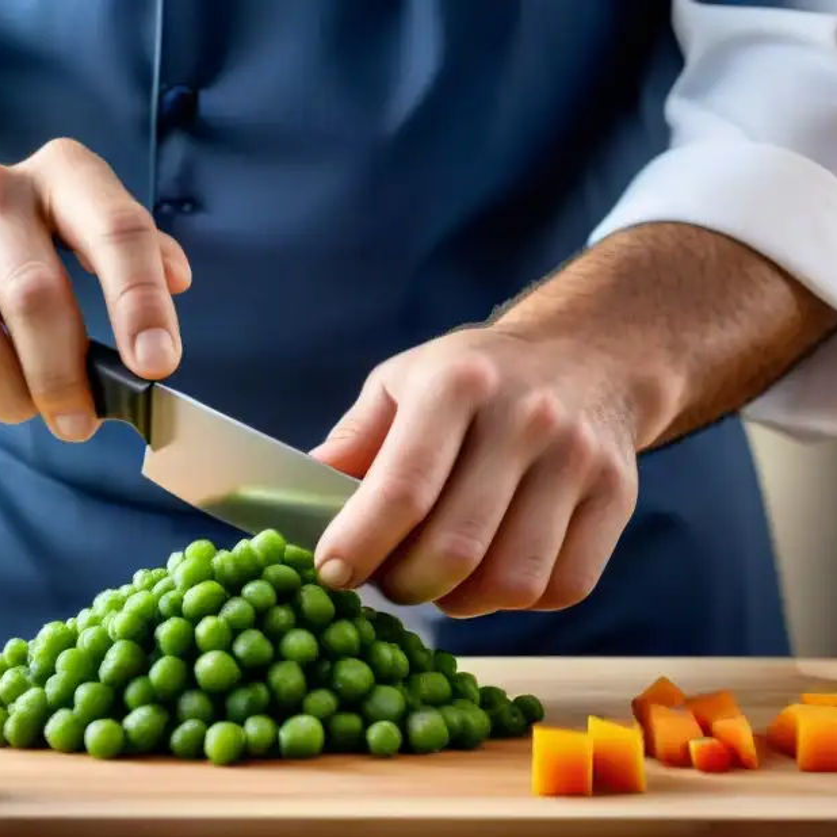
Depth to the chef's knife, please. In inches, please. A rough figure will do. 32 in
Depth of the pile of green peas from the viewer? In inches, please. A rough figure will do. 30 in
Can you measure the pile of green peas seen at (229, 671) to the chef's knife seen at (218, 457)? In inches, please. A rough figure will do. 3 in
